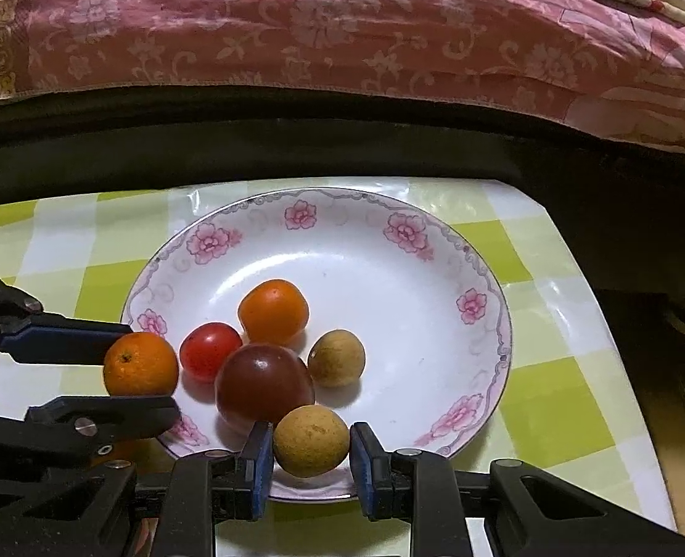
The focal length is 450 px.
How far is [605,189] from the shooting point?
0.34 meters

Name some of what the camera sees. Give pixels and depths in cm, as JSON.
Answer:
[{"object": "pink quilt", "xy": [313, 23], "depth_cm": 27.0}]

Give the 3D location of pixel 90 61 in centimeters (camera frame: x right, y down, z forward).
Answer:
(-18.0, -16.4, 27.2)

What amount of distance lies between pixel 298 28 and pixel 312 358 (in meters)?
0.21

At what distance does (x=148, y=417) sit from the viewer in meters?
0.14

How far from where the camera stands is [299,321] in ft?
0.69

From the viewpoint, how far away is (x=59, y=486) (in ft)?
0.23

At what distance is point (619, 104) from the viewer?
0.956 feet

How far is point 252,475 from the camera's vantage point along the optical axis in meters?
0.10

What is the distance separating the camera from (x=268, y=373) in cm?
16.9

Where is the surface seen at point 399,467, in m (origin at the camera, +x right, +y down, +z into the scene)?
(0.014, 0.046, 0.104)

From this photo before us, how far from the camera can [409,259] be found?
0.842 ft

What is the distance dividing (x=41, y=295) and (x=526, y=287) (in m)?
0.30

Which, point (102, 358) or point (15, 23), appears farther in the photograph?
point (15, 23)

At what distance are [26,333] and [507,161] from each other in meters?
0.32

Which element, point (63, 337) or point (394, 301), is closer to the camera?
point (63, 337)

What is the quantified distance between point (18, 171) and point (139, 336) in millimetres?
269

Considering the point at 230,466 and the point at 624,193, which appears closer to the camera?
the point at 230,466
